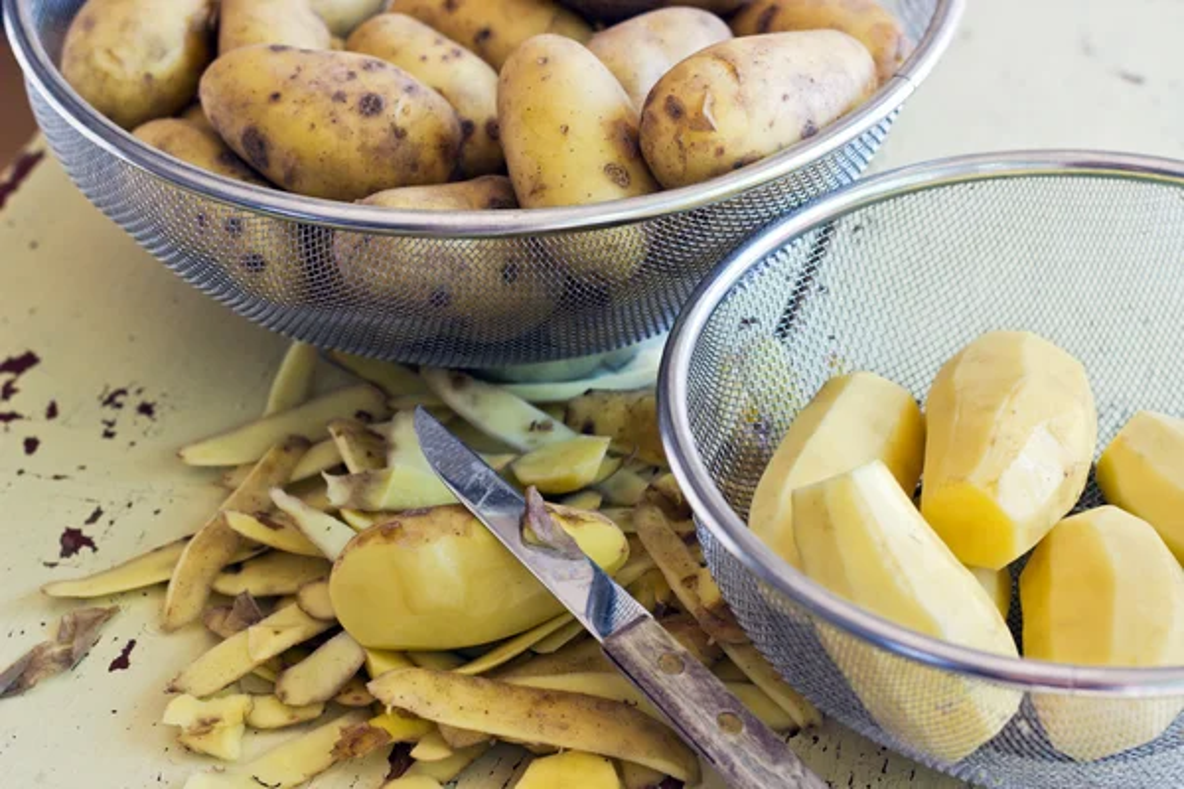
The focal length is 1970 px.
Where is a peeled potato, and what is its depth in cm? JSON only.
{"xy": [904, 594], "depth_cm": 56.9}
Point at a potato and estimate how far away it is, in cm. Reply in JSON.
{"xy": [448, 580], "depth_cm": 62.6}
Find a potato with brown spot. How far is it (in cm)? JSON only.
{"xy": [330, 121], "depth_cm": 69.8}
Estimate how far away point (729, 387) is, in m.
0.675
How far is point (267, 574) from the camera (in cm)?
68.6
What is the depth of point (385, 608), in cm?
63.0
